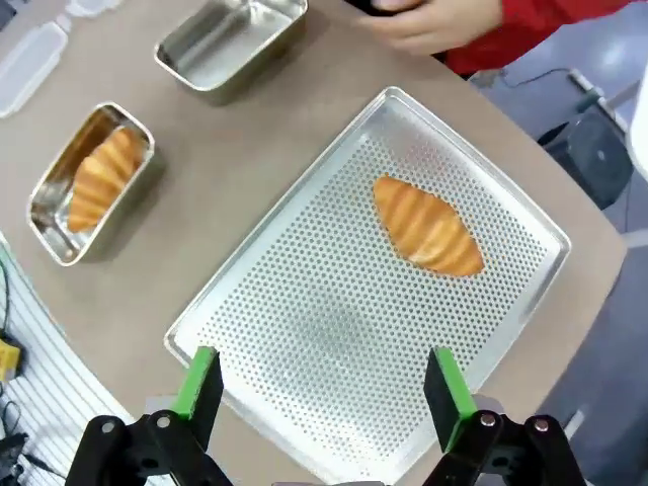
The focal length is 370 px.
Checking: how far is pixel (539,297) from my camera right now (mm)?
387

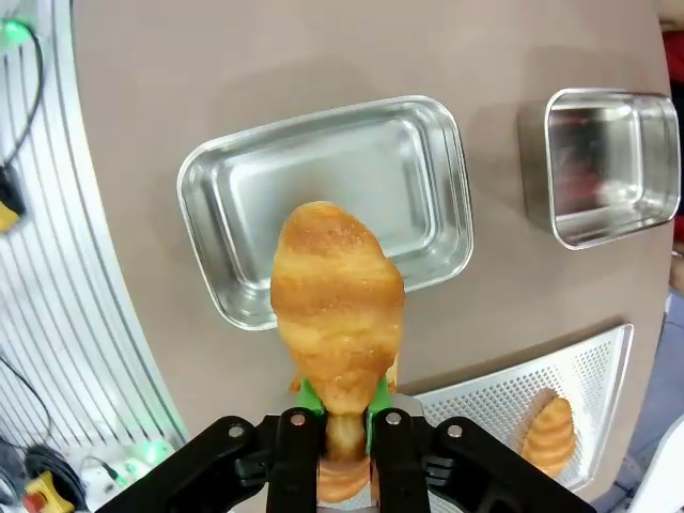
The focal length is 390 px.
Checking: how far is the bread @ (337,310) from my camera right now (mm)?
110

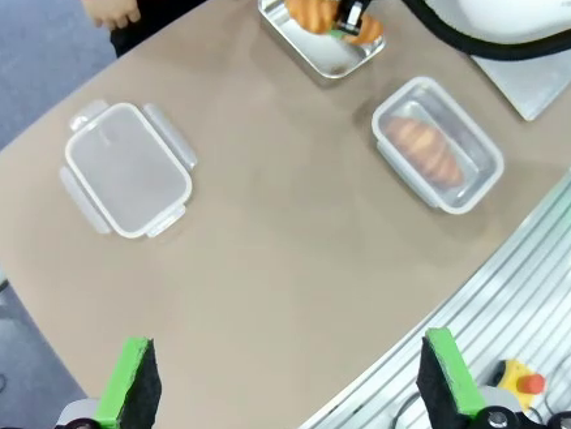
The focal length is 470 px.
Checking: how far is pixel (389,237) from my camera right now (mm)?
668

